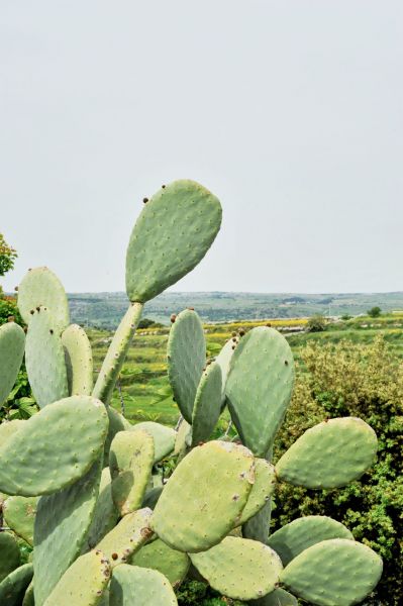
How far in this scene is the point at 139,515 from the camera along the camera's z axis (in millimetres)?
1598

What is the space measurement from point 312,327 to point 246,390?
31.6 metres

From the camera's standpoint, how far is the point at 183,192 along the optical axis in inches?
75.2

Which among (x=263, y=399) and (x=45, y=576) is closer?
(x=45, y=576)

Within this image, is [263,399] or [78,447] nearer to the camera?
[78,447]

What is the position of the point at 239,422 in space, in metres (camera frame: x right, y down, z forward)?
(0.10, 0.30, 2.02)

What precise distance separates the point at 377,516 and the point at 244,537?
175 inches

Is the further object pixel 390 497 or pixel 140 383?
pixel 140 383

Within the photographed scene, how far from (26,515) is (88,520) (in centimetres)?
48

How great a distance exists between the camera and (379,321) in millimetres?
36594

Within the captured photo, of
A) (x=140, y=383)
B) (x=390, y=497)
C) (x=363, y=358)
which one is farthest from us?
(x=140, y=383)

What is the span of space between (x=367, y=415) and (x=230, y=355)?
15.7 feet

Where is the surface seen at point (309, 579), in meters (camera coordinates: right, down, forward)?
(0.27, 0.69, 2.01)

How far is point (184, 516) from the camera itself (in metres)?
1.50

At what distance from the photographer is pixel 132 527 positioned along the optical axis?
1.58 metres

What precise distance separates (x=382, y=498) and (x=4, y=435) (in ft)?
15.9

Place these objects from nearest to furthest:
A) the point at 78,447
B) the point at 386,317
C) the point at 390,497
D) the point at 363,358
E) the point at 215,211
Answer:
the point at 78,447
the point at 215,211
the point at 390,497
the point at 363,358
the point at 386,317

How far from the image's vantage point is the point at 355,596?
2.16 metres

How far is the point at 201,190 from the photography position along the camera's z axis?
192 cm

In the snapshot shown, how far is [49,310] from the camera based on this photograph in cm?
199

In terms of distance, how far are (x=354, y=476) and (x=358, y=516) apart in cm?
449

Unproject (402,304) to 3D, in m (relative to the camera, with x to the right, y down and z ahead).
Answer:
(15.67, 0.12, 62.47)

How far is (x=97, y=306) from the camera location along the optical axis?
86.3 ft
